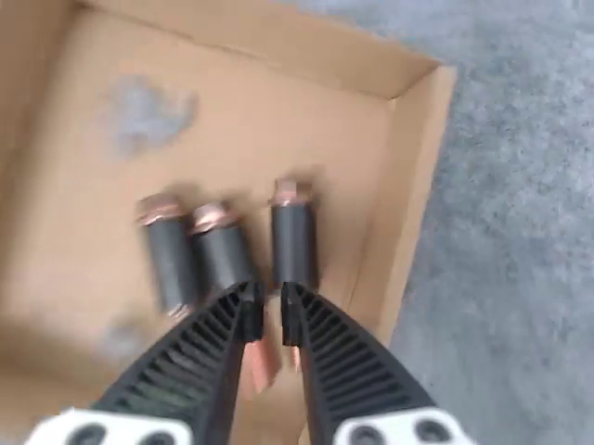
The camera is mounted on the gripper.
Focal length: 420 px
Which is the closer of the two, the spot at pixel (580, 163) or the spot at pixel (284, 20)? -> the spot at pixel (284, 20)
Which is the closer of the two, the spot at pixel (424, 172) or the spot at pixel (188, 190)? -> the spot at pixel (424, 172)
Compute the depth of the spot at pixel (325, 87) in camera coordinates. -> 18.4 cm
7 cm: is the spot at pixel (168, 72) farther than that from the camera? Answer yes or no. -> yes
how far is it the spot at pixel (388, 28) to the spot at pixel (325, 87) -> 4.1 cm
Find the depth of the spot at pixel (388, 28). -> 19.0 cm
Between the spot at pixel (168, 72) and the spot at pixel (188, 190), what's the distance? -> 5.1 cm
